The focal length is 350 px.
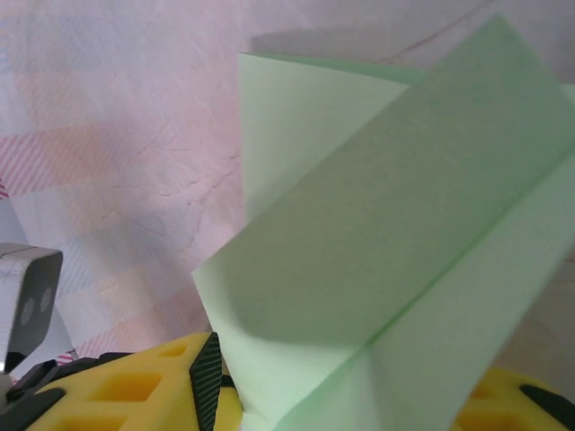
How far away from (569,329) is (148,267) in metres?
0.19

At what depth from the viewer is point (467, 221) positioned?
0.06 meters

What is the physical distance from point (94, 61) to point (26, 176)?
0.834 ft

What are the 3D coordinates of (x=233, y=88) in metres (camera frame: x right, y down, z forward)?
(-0.016, -0.040, 0.109)

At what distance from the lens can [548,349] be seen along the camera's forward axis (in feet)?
0.24

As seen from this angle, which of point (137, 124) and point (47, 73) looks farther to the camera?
point (47, 73)

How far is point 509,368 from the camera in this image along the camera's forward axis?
0.08 meters

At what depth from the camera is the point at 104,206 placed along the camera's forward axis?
0.22 meters

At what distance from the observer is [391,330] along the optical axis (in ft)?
0.22

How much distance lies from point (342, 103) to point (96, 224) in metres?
0.23

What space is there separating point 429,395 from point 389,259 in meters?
0.03

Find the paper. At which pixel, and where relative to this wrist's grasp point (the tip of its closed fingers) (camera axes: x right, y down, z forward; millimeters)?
(386,269), offset (19, -24, -22)

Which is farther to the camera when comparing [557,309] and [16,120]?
[16,120]

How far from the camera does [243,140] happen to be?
0.336 ft

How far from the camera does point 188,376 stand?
0.07 m

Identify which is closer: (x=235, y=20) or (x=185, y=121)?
(x=235, y=20)

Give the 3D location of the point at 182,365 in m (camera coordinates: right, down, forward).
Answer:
(-0.020, 0.030, 0.071)

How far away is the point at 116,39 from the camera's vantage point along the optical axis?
14.7 centimetres
